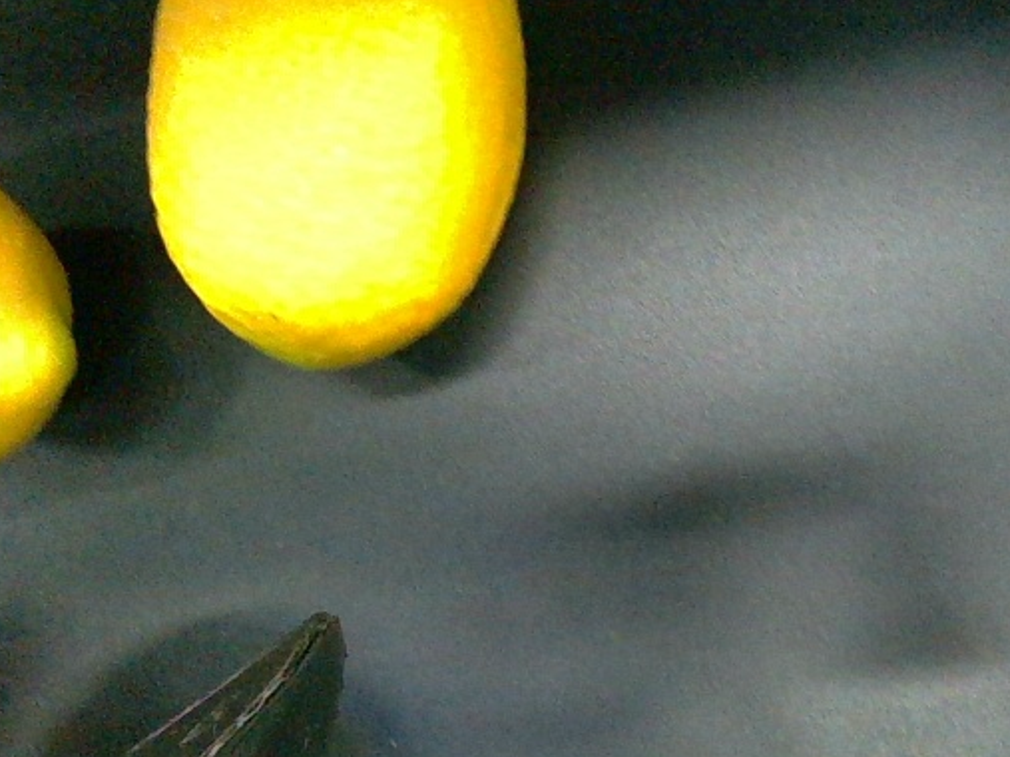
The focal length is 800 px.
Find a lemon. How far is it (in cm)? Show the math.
Position in the image: (337, 160)
Endpoints: (148, 174), (518, 174)
Size in pixels = 518 - 148 = 370 px
Real size ~ 6.1 cm
Depth = focal length * real size / size in pixels = 800 * 6.1 / 370 = 13.2 cm
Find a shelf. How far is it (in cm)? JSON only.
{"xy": [813, 379], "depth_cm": 15.9}
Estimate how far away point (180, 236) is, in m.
0.128
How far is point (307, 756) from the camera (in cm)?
9.0
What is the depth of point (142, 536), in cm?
17.5
